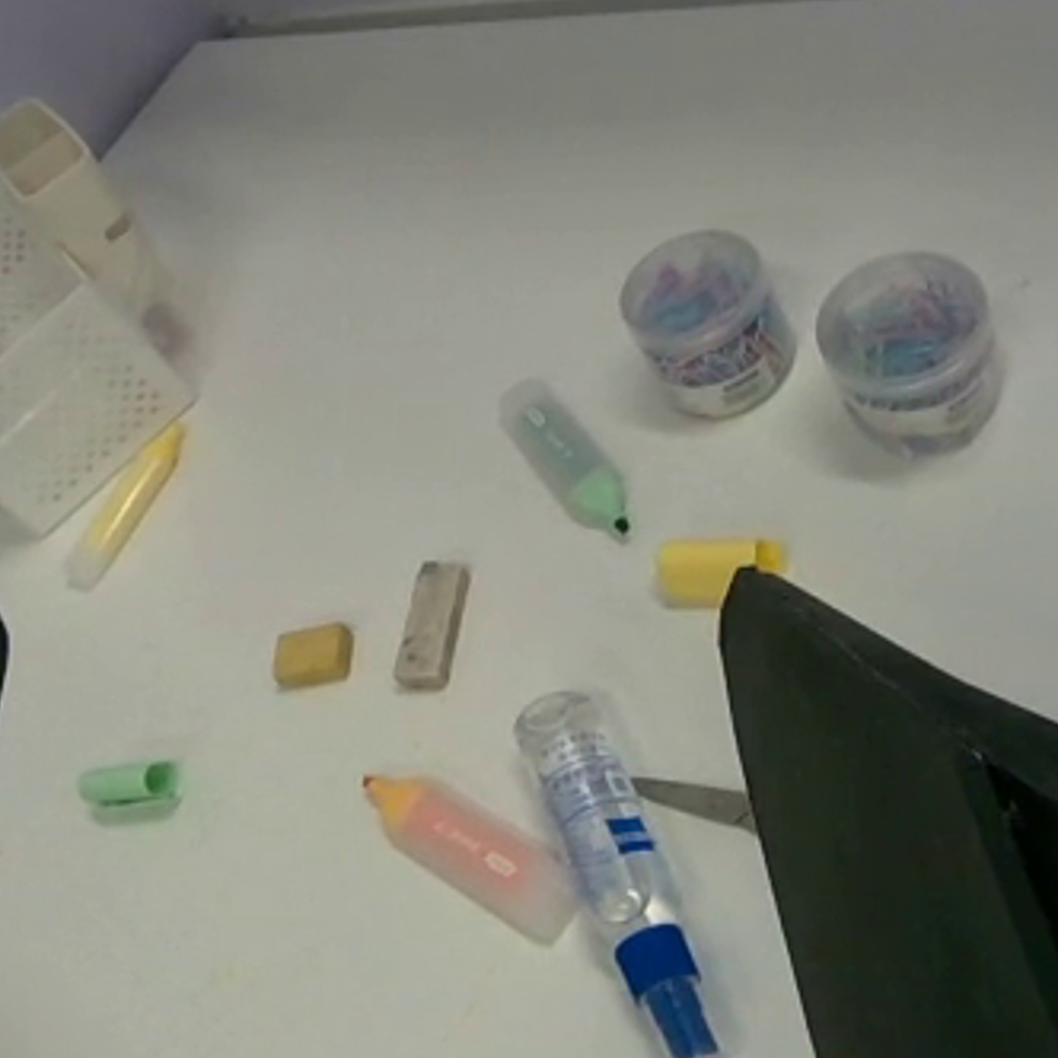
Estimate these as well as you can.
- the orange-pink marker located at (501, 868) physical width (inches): 1.1
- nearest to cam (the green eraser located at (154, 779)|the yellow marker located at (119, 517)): green eraser
